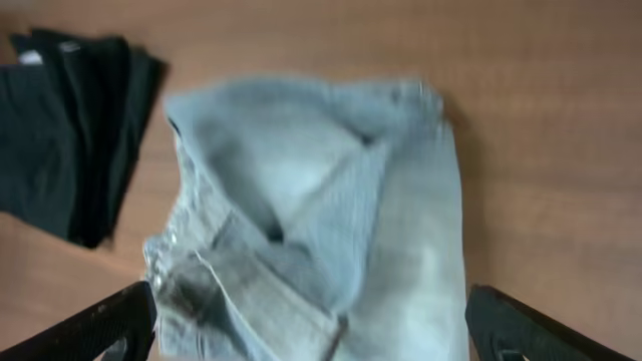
the black garment at x=76, y=99 from fingertips, gripper axes: left by 11.1 inches / up by 0.0 inches / forward by 11.9 inches
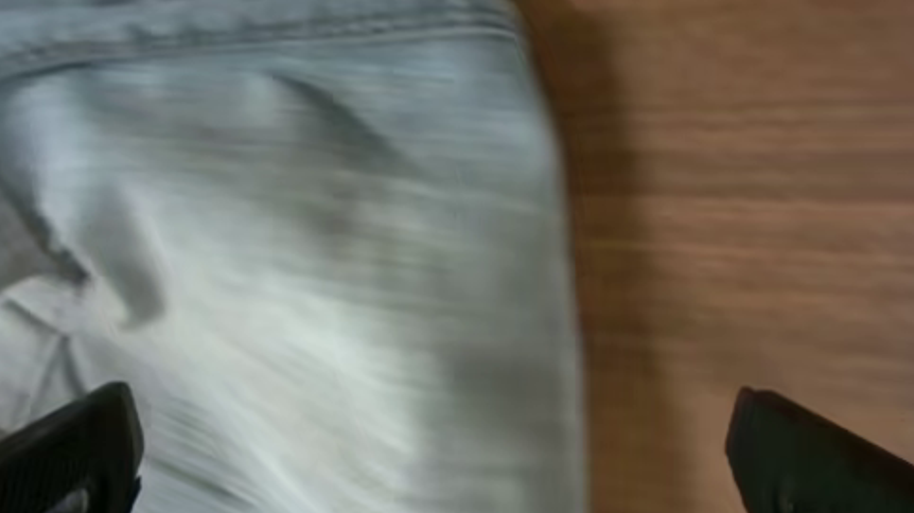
the denim at x=203, y=154 from fingertips, gripper axes: left by 2.4 inches / up by 0.6 inches / forward by 2.7 inches
